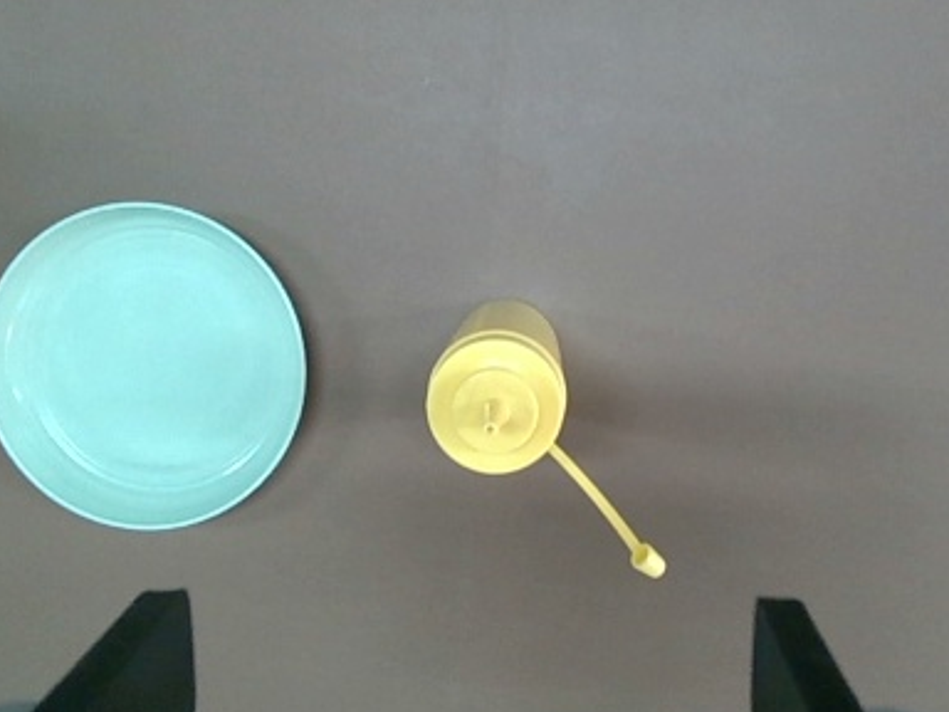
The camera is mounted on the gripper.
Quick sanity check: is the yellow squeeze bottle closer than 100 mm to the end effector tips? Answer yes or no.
no
